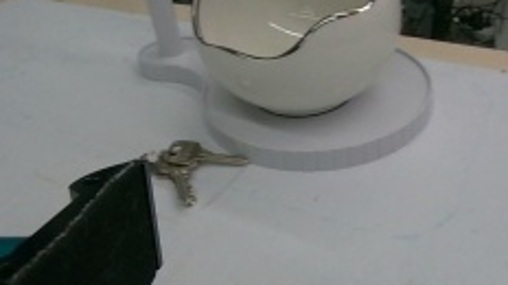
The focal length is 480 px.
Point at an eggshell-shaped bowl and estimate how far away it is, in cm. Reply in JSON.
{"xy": [296, 12], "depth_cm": 35.7}
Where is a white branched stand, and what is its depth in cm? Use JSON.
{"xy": [340, 139], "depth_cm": 29.9}
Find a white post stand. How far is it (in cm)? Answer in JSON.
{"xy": [169, 60], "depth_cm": 39.7}
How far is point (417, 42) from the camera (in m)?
0.475
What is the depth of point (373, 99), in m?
0.332
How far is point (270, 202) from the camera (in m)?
0.276
